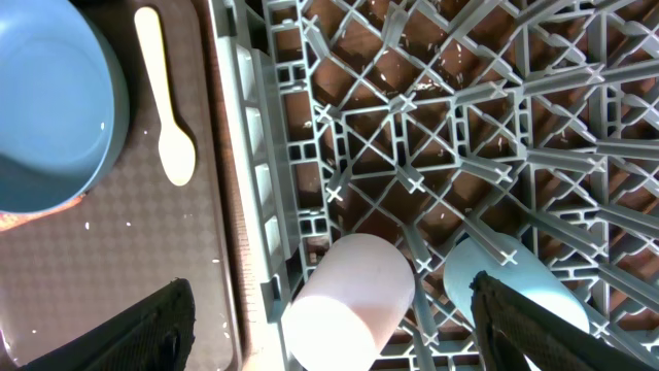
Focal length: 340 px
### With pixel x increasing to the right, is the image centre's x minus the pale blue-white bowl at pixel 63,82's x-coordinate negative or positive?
positive

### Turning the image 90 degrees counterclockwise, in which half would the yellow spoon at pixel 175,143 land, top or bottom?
bottom

